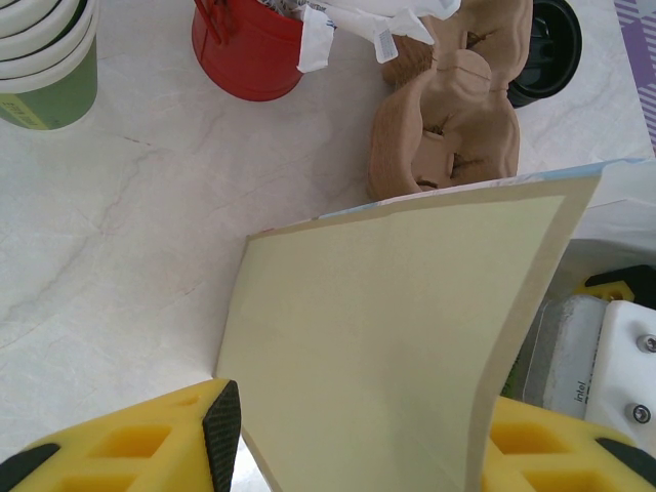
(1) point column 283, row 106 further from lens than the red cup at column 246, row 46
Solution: Yes.
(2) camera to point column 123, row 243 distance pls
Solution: About 27.9 cm.
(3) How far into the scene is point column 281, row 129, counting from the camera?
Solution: About 32.6 cm.
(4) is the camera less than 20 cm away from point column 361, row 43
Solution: No.
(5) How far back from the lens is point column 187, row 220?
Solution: About 29.6 cm.
